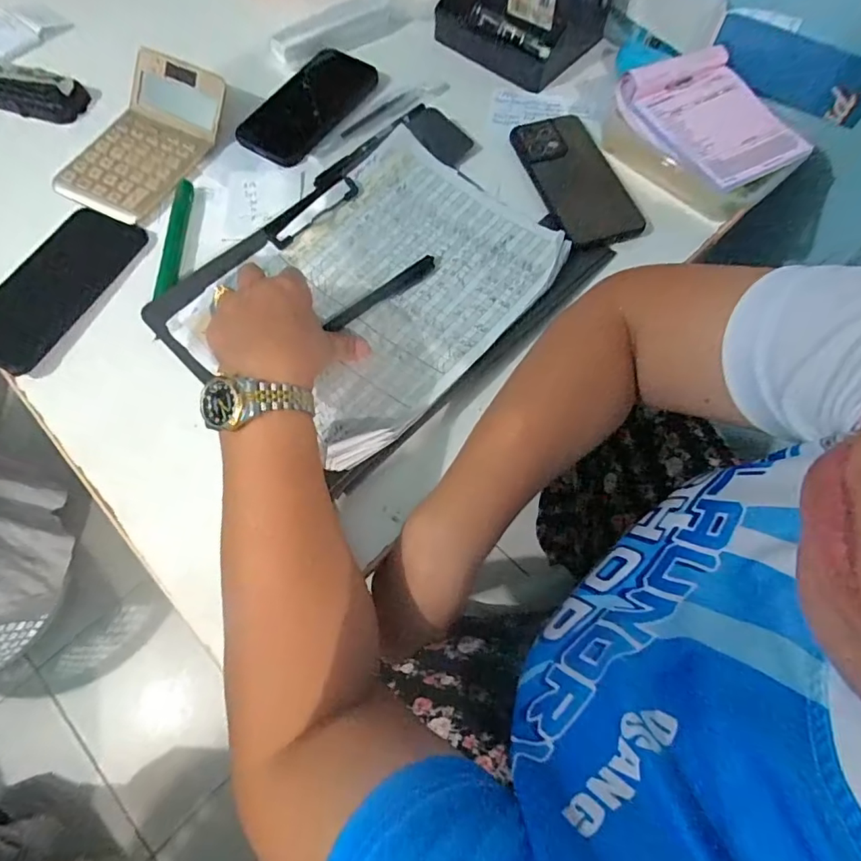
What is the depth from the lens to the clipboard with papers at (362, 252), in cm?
43.0
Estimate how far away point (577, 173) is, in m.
0.472
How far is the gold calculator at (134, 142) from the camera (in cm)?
48.4
